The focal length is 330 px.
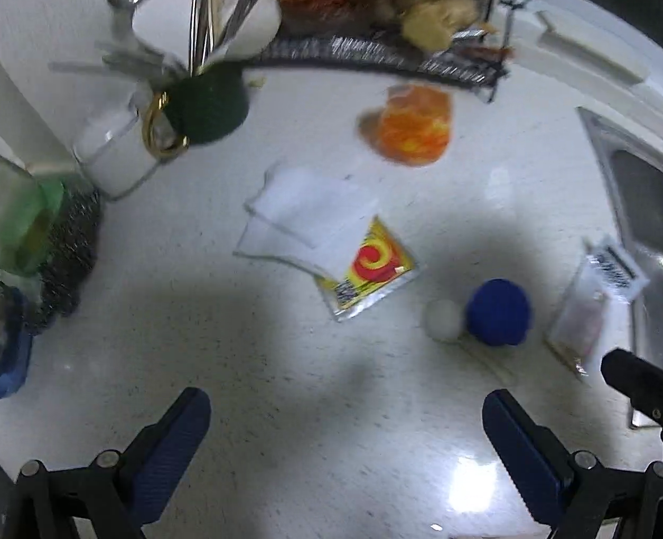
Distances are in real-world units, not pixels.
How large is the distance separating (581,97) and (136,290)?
57.1 centimetres

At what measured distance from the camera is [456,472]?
15.0 cm

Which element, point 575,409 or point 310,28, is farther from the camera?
point 310,28

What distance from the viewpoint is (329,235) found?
0.679 ft

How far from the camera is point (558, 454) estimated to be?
0.184ft

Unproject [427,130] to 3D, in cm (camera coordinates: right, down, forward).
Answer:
(6.8, -10.2, 21.0)

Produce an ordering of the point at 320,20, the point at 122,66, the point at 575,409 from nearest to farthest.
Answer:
the point at 575,409 → the point at 122,66 → the point at 320,20

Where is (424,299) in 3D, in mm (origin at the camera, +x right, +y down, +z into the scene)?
(59, 19, 198)

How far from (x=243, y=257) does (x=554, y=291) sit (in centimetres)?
22.6

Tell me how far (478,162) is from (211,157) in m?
0.23

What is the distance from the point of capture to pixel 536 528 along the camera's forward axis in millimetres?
124

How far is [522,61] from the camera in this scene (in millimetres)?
315

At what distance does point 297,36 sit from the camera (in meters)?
0.28

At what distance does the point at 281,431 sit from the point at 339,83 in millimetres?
323

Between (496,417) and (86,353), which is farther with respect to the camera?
(86,353)

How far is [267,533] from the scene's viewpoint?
14.1 centimetres

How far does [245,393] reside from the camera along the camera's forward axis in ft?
0.59

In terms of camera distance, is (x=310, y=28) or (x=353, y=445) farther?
(x=310, y=28)

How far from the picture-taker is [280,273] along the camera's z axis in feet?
0.69

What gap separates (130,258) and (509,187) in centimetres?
31.8

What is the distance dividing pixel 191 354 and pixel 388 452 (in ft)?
0.46

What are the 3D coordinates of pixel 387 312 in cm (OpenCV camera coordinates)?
(3.5, 2.6, 19.6)

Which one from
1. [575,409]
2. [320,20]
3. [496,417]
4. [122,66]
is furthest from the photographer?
[320,20]
